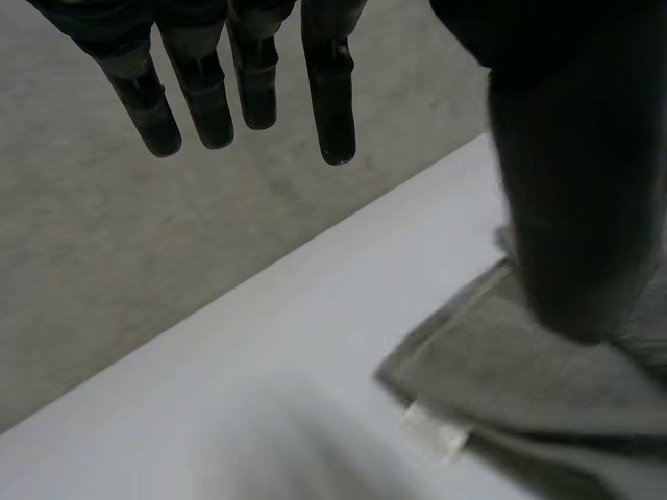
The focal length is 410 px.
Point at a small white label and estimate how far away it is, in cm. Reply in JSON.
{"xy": [439, 434], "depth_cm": 23.7}
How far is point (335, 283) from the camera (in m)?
0.497
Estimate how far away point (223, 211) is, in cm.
63.9
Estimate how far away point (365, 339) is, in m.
0.364
